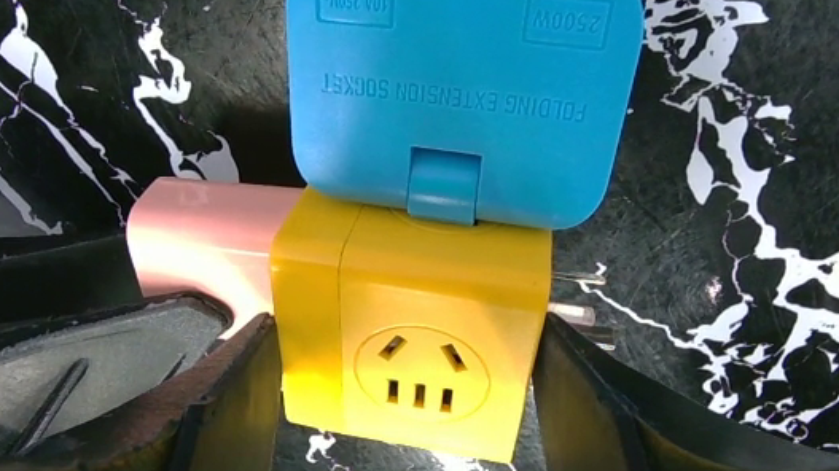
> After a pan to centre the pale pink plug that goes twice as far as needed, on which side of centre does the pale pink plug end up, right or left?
right
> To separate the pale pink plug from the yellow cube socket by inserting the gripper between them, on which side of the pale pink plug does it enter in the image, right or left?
right
